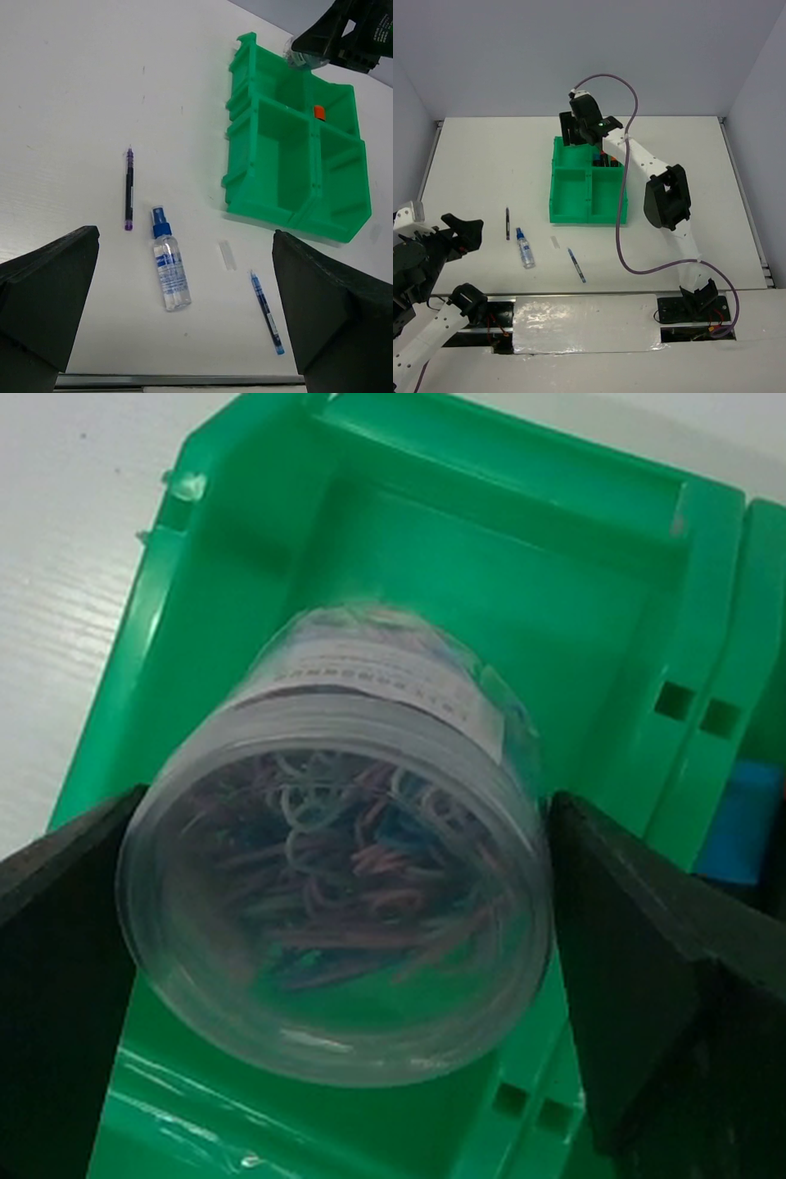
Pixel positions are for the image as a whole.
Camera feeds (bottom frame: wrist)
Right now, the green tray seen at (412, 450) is 114 mm from the gripper tips.
